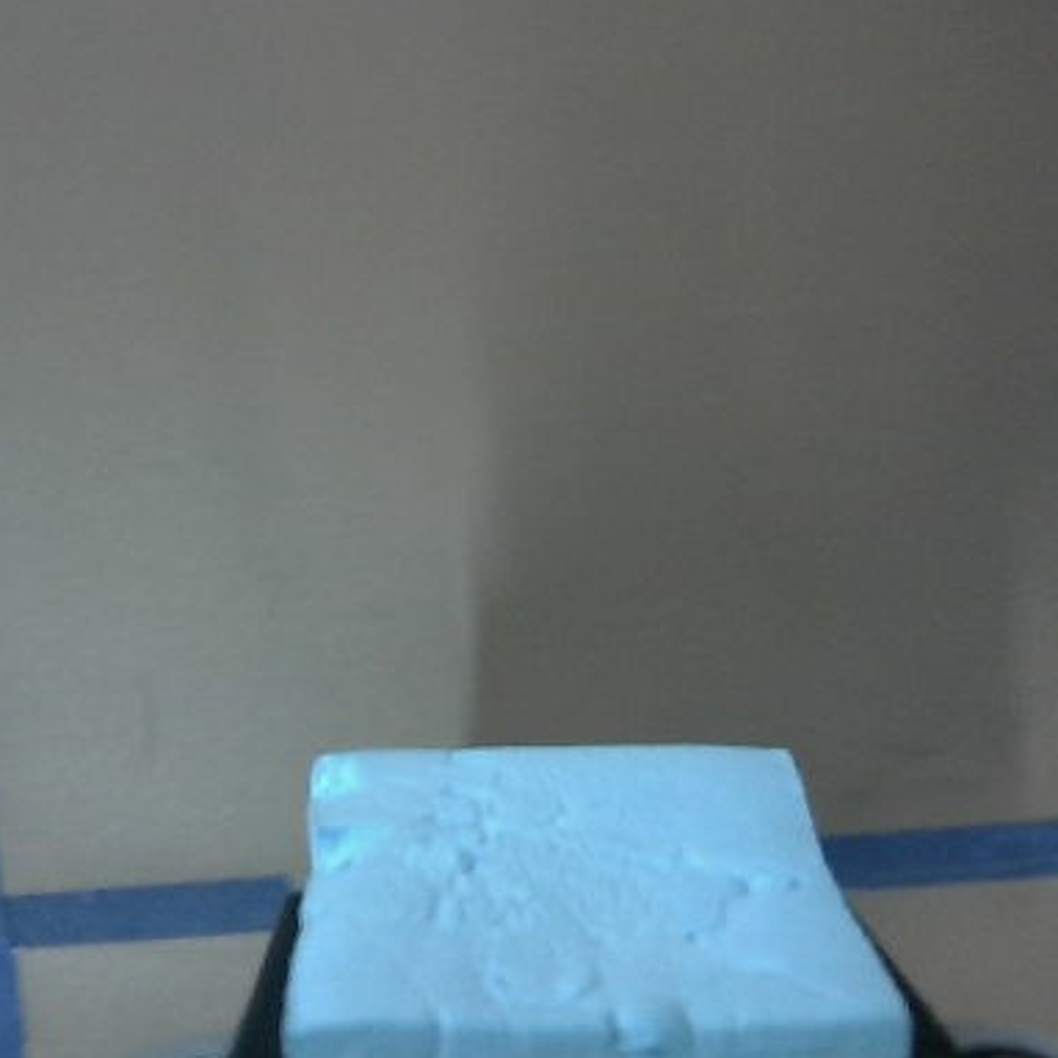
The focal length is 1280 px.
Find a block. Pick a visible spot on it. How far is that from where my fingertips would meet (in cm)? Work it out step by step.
Where the fingertips would meet: at (561, 957), depth: about 16.0 cm
Block: at (575, 951), depth: about 12.4 cm
Forward = object depth - fingertip depth = 12.4 - 16.0 = -3.6 cm
Right of the fingertips: about -0.1 cm
Down from the fingertips: about -1.3 cm
Distance = sqrt(forward^2 + right^2 + down^2) = sqrt((-3.6)^2 + (-0.1)^2 + (-1.3)^2) = 3.8 cm
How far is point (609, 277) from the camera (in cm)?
19.9
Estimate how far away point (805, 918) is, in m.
0.130
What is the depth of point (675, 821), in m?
0.145
